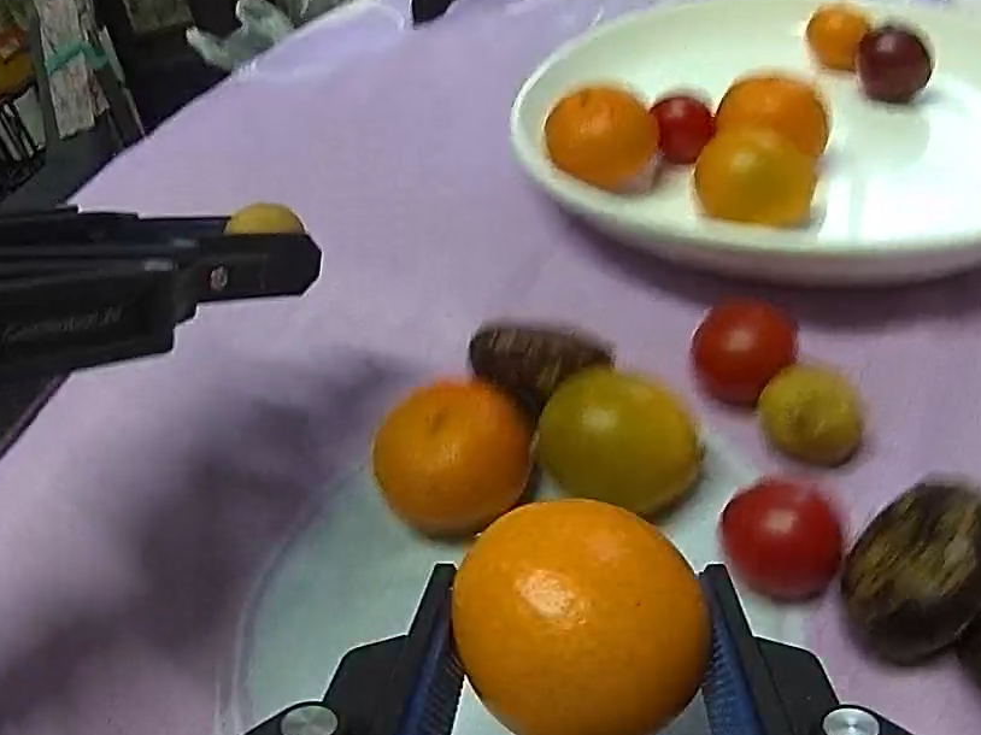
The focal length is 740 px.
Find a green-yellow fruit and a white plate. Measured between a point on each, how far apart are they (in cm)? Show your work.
Green-yellow fruit: pixel (618, 440), depth ≈ 17.9 cm
White plate: pixel (977, 181), depth ≈ 26.3 cm
Difference across the image ≈ 18.1 cm
Depth difference = 26.3 − 17.9 = 8.4 cm
Distance = √(difference across the image² + depth difference²) = √(18.1² + 8.4²) = 20.0 cm
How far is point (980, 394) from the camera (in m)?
0.202
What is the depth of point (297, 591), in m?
0.200
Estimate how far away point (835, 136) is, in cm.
30.2
